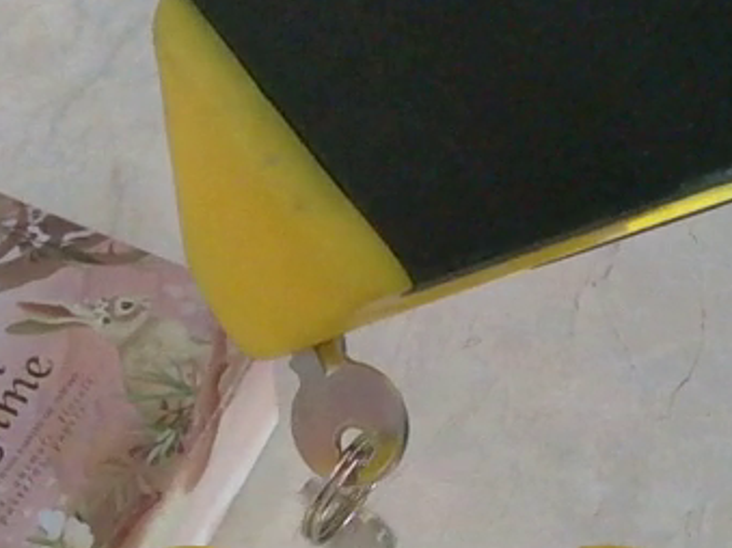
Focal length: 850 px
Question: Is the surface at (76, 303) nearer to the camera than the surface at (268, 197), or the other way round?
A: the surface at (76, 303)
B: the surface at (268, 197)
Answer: B

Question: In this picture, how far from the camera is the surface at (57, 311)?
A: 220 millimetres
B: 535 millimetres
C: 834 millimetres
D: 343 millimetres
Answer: D

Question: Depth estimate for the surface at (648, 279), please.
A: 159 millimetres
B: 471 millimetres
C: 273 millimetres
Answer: B

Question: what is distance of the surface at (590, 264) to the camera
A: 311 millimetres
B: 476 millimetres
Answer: B

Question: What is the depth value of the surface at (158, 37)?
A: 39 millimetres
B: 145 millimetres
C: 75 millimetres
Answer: C

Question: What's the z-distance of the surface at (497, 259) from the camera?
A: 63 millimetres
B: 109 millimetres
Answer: A

